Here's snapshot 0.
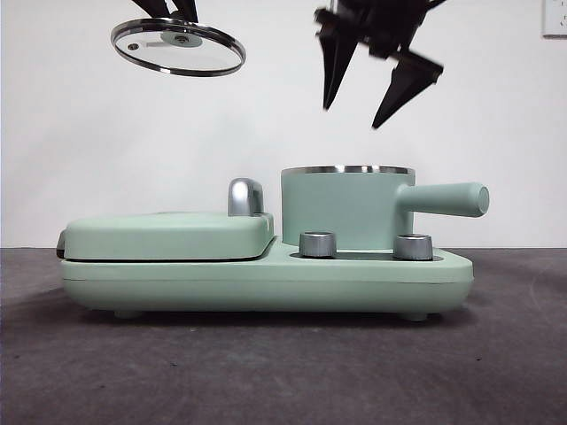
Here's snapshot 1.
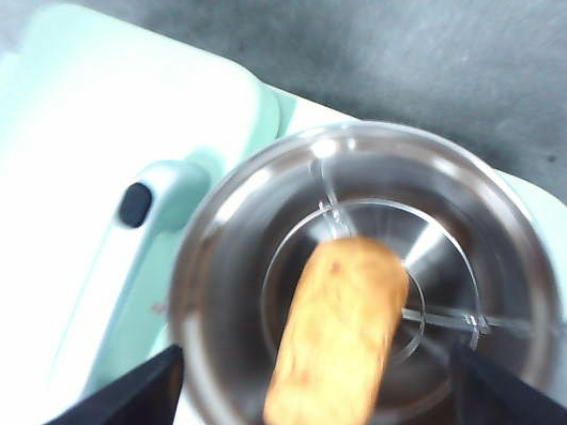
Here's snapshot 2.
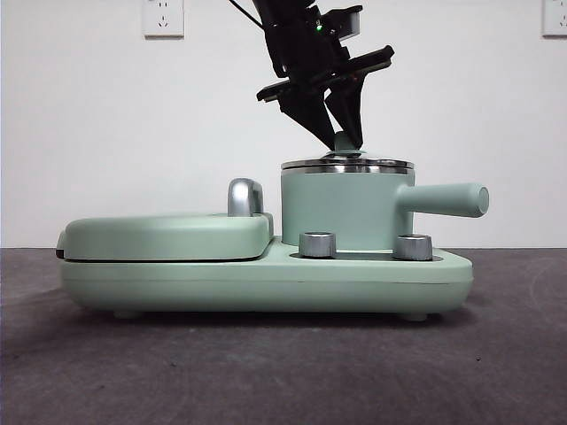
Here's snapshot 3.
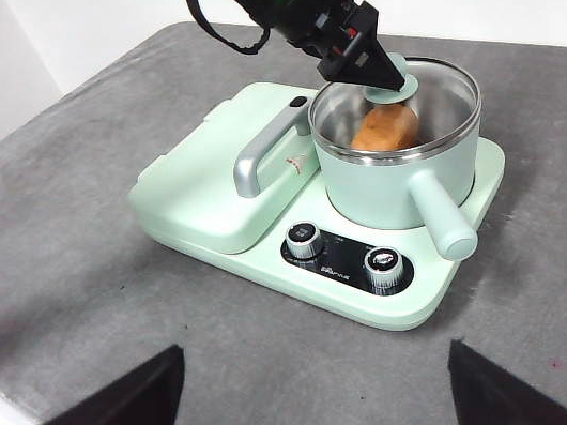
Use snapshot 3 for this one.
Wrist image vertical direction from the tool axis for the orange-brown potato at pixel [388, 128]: up
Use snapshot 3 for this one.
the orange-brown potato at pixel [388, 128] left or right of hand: right
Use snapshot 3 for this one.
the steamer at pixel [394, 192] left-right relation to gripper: right
